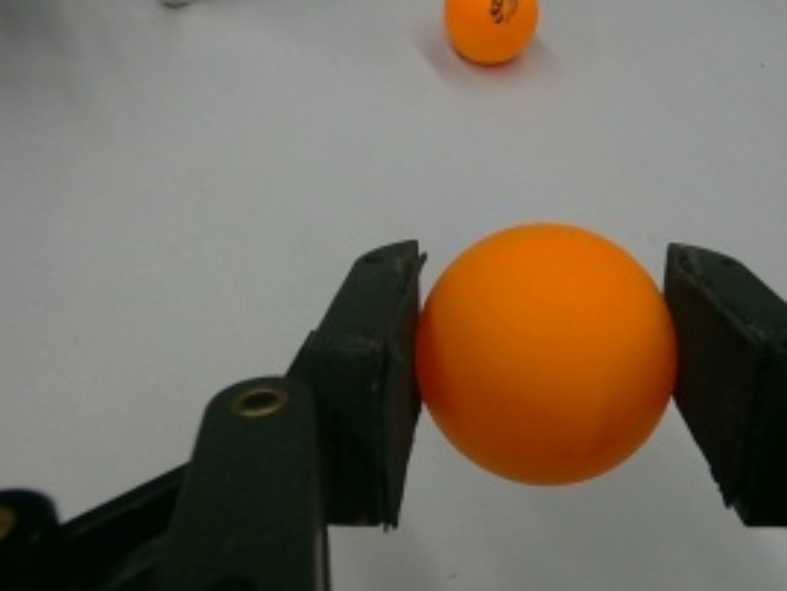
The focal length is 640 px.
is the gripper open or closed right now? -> it's partly open, with its jaws closed around a ball.
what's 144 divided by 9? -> it's 16
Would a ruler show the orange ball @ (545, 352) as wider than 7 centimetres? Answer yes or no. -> No
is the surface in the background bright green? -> no, the surface is a plain light grey.
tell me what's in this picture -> a black gripper is holding an orange ball above a light grey surface, with another orange ball with a dark marking farther back.
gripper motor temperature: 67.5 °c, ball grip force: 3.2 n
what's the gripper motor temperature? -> 67.5 °c
